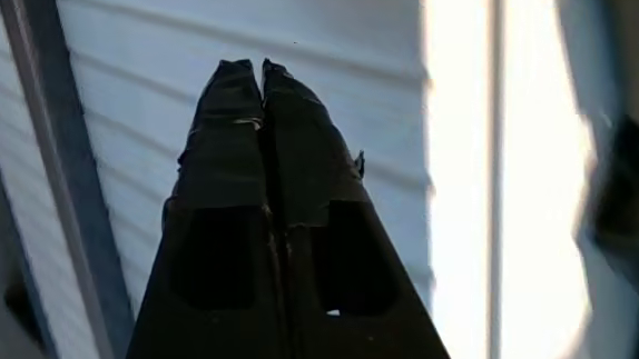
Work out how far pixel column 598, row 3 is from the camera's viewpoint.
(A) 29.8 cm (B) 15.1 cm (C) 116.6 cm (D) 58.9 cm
B
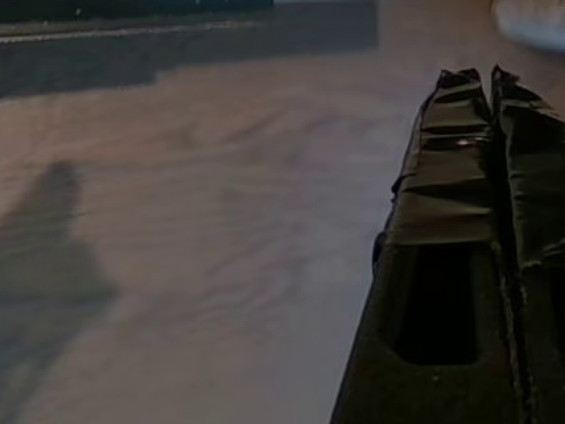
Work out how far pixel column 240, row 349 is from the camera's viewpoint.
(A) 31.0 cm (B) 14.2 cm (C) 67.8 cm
C
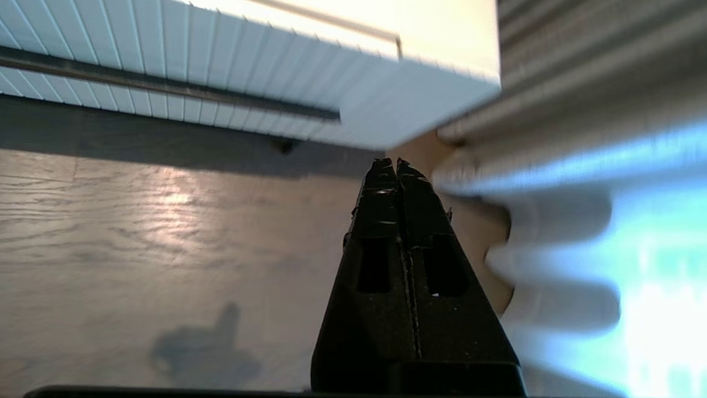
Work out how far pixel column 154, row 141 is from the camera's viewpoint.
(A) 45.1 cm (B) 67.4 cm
B
